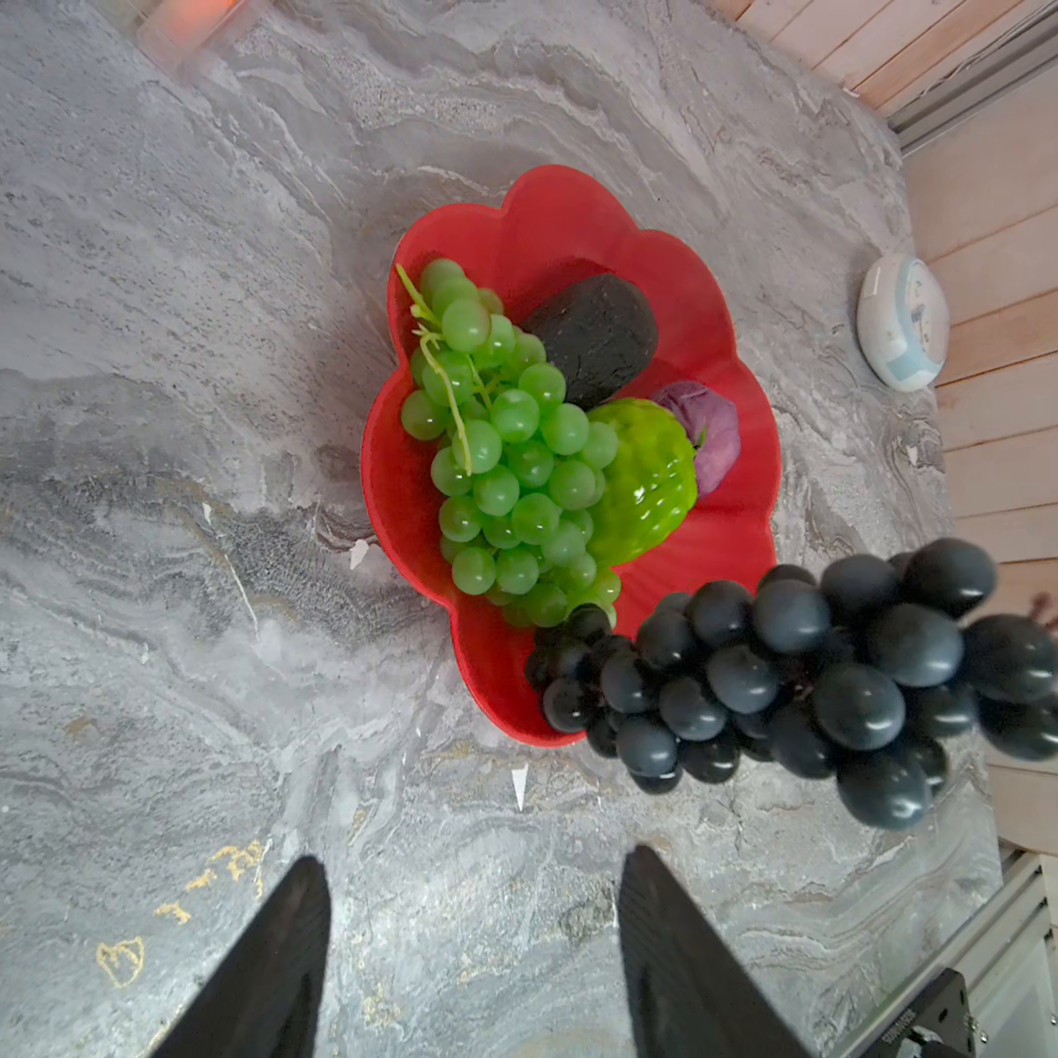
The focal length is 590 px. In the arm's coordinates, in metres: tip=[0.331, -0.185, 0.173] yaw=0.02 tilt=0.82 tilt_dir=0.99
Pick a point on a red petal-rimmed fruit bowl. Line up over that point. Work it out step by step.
Red petal-rimmed fruit bowl: at (563, 233)
Spot straight below the gripper: (261, 747)
Error right in the picture ≈ 0.114 m
Error up in the picture ≈ 0.217 m
Picture right, in the arm's axes = (cos(yaw), sin(yaw)) = (cos(0.02), sin(0.02)) = (1.000, 0.020)
Picture up, in the arm's axes = (-sin(yaw), cos(yaw)) = (-0.020, 1.000)
Move = error right · picture right + error up · picture up = 0.114 · (1.000, 0.020) + 0.217 · (-0.020, 1.000) = (0.110, 0.219) m
New position = tip + move = (0.331, -0.185) + (0.110, 0.219) = (0.441, 0.034) m
Distance to move = √(0.110² + 0.219²) = 0.245 m
Lined up already (within 0.02 m)? 0.245 ≥ 0.02, so no
